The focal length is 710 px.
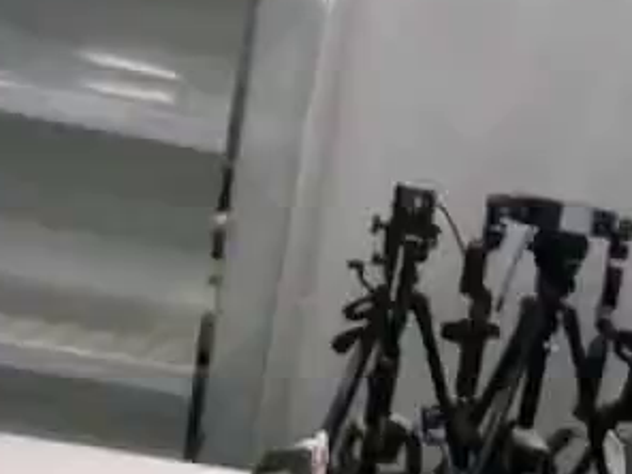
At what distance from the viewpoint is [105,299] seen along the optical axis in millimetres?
1443

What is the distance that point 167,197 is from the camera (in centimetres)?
146.8

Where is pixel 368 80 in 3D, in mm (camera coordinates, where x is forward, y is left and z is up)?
(1583, -120, 338)

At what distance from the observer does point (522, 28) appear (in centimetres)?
154.9

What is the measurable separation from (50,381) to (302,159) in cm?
67.1

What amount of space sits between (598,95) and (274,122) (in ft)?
2.367

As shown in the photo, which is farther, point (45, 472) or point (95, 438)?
point (95, 438)

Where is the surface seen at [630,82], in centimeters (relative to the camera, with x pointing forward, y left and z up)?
(153.3, -70.9, 35.4)

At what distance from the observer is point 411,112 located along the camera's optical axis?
1.581 metres

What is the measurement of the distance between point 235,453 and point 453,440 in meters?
0.491

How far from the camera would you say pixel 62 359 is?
1.096 m

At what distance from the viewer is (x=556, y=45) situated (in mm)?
1544

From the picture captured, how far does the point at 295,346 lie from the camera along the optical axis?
62.71 inches

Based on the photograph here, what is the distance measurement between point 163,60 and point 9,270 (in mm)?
506

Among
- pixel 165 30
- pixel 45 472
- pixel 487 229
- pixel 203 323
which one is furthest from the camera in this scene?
pixel 165 30

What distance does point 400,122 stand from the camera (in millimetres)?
1584

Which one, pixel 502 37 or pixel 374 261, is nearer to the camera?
pixel 374 261

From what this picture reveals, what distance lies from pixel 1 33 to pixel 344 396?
0.971m

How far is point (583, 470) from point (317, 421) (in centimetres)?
61.8

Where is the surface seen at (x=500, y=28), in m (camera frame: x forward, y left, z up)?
(1.553, -0.407, 0.457)

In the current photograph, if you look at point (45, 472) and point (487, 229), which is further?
point (487, 229)

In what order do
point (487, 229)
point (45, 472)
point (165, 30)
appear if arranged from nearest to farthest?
1. point (45, 472)
2. point (487, 229)
3. point (165, 30)

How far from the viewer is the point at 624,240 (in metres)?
1.226
